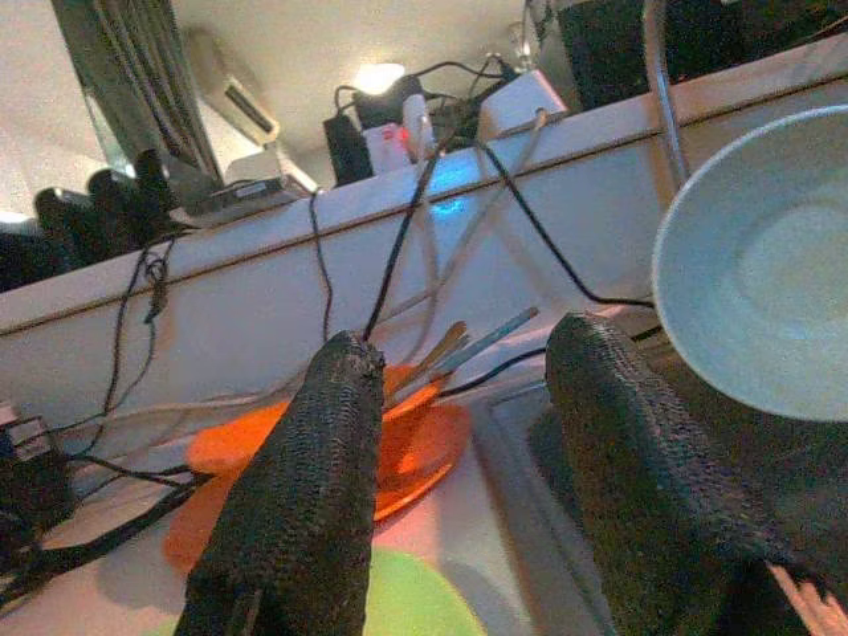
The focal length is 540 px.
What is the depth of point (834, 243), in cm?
31.8
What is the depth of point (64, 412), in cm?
56.5
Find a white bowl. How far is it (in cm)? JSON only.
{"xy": [751, 241], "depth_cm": 33.5}
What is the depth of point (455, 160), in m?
0.53
